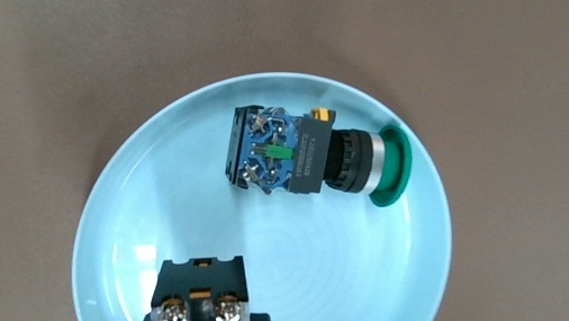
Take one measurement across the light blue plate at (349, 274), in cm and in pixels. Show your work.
Physical span ≈ 17.8 cm
Opposite edges: (86, 204), (450, 242)
Span in pixels = √((450 - 86)² + (242 - 204)²) = 366 px
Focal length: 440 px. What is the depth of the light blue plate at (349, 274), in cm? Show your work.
Depth = focal length × physical span / span in pixels = 440 × 17.8 / 366 = 21.4 cm
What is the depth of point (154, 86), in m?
0.198
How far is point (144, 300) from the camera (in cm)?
21.5
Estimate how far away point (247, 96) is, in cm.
20.0
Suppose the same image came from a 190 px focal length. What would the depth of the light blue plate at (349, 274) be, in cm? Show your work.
Depth = focal length × physical span / span in pixels = 190 × 17.8 / 366 = 9.2 cm
